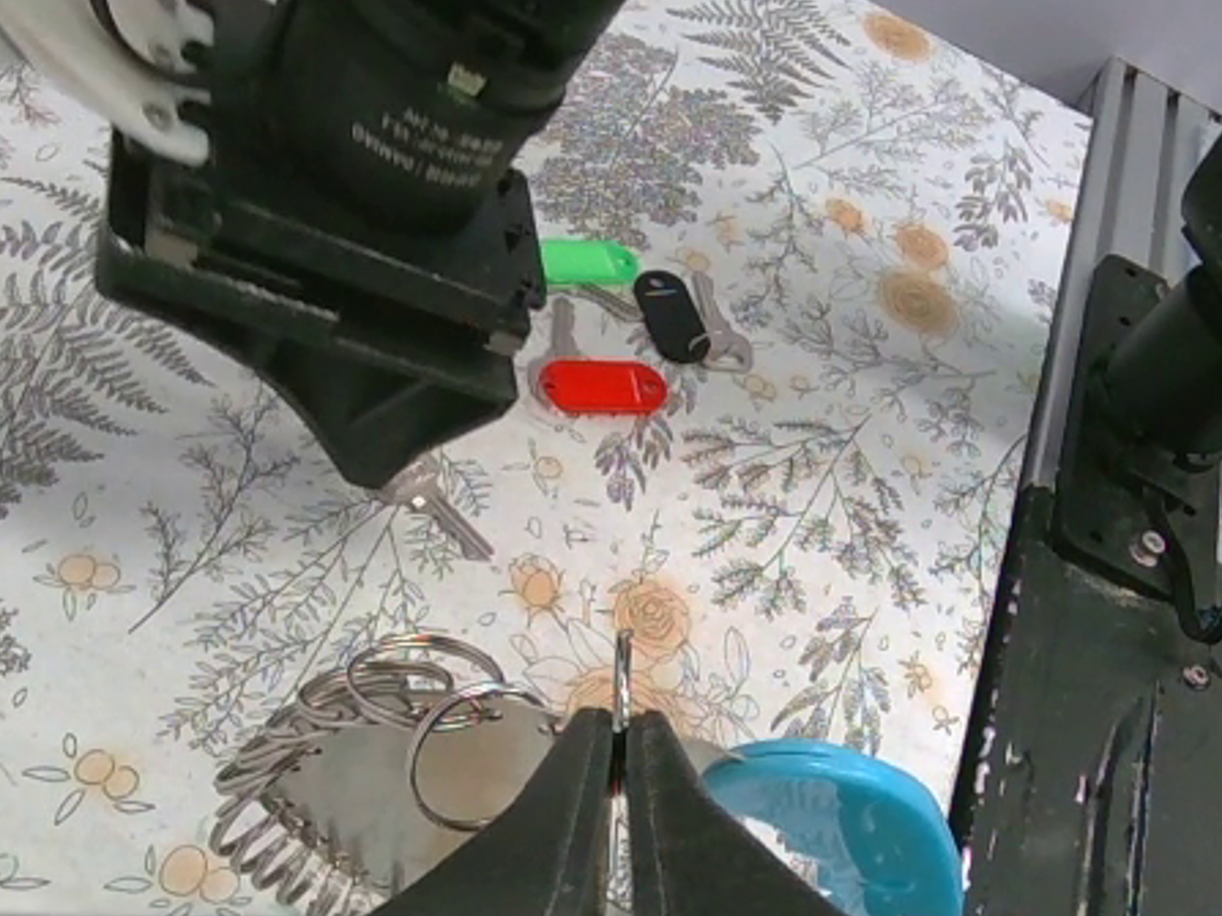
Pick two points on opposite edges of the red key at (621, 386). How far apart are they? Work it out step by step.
Physical size: about 4.7 cm
Opposite edges: (542, 386), (665, 386)
Apparent size = 665 - 542 = 123 px
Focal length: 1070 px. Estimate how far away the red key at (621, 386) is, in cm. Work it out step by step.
Depth = focal length * physical size / apparent size = 1070 * 4.7 / 123 = 40.9 cm
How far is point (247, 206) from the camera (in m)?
0.212
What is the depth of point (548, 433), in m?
0.372
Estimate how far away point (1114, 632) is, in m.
0.398
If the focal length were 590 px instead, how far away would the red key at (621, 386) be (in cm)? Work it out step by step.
Depth = focal length * physical size / apparent size = 590 * 4.7 / 123 = 22.5 cm
